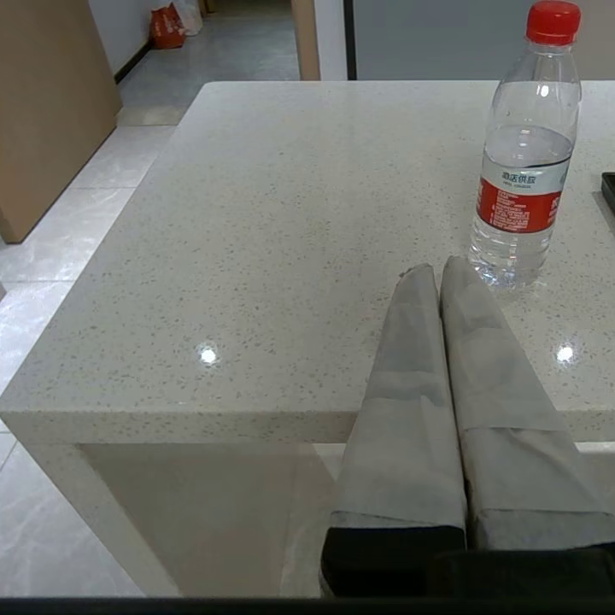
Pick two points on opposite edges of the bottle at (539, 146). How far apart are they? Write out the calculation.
Physical span ~ 6.2 cm
Edge pixels: (485, 137), (573, 153)
Span in pixels = sqrt((573 - 485)**2 + (153 - 137)**2) = 89 px
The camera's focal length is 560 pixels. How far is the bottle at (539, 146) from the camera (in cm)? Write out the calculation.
Depth = focal length * physical span / span in pixels = 560 * 6.2 / 89 = 39.0 cm
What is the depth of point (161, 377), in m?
0.401
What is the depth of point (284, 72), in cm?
286.6
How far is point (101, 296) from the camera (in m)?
0.463
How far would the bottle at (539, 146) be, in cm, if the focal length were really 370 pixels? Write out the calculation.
Depth = focal length * physical span / span in pixels = 370 * 6.2 / 89 = 25.8 cm
